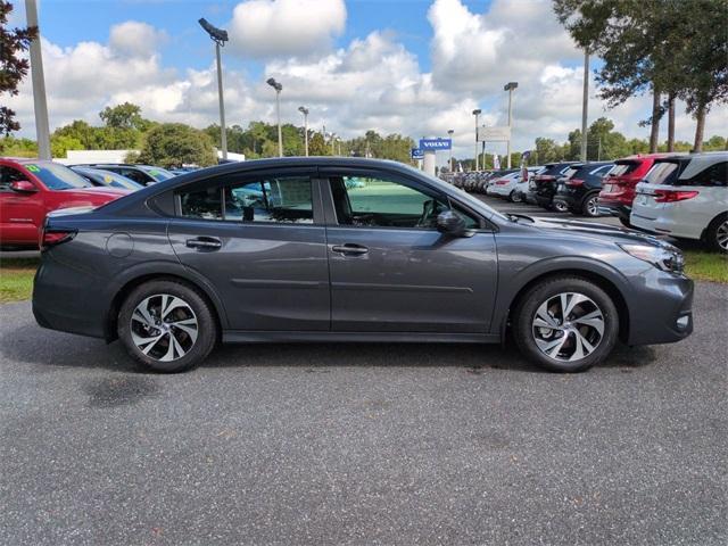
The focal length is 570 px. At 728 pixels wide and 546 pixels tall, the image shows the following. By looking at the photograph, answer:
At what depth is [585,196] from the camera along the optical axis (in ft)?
49.9

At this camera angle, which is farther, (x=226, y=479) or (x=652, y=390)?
(x=652, y=390)

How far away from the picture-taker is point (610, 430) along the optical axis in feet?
10.7

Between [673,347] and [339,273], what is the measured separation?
2886 millimetres

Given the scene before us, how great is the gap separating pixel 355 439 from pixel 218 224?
1.91m

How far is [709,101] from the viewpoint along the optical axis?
33.0ft

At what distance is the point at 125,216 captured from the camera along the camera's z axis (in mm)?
4230

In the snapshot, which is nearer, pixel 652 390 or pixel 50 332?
pixel 652 390

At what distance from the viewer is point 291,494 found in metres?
2.67

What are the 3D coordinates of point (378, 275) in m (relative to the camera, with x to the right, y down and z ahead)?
(0.10, 0.02, 4.04)

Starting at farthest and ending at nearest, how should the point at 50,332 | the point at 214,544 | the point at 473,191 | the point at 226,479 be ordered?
the point at 473,191 > the point at 50,332 > the point at 226,479 > the point at 214,544

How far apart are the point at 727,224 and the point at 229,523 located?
866 centimetres

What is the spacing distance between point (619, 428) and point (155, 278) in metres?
3.25

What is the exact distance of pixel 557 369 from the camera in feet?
13.5

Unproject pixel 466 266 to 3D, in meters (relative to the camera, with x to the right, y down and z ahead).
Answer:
(0.73, -0.04, 4.03)

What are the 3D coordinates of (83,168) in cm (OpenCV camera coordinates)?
(-620, -230, 1262)

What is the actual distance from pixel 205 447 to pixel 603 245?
2.99 metres

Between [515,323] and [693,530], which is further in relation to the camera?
[515,323]

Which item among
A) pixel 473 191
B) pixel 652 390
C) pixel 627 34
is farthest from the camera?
pixel 473 191

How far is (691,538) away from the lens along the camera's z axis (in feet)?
7.71

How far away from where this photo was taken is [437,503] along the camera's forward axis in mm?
2592

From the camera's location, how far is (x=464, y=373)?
4164 millimetres

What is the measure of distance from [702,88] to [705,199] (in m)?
2.39
